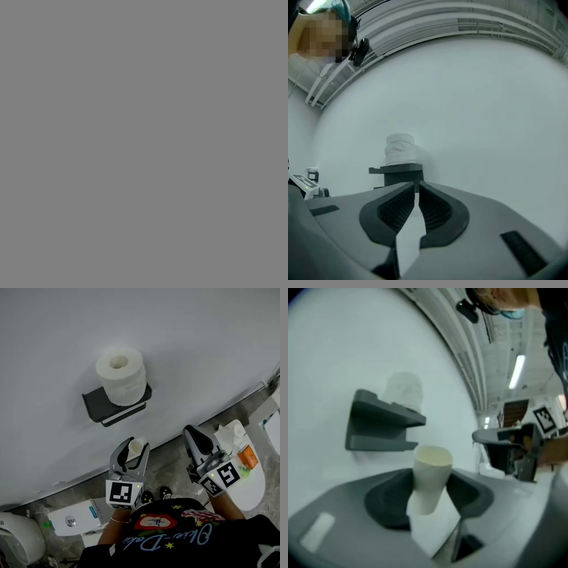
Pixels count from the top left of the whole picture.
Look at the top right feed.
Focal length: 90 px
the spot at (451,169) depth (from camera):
11.2 inches
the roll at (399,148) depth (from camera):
9.5 inches
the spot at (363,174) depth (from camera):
13.4 inches
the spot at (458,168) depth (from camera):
11.0 inches
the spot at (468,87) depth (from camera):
15.3 inches
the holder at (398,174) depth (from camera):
12.1 inches
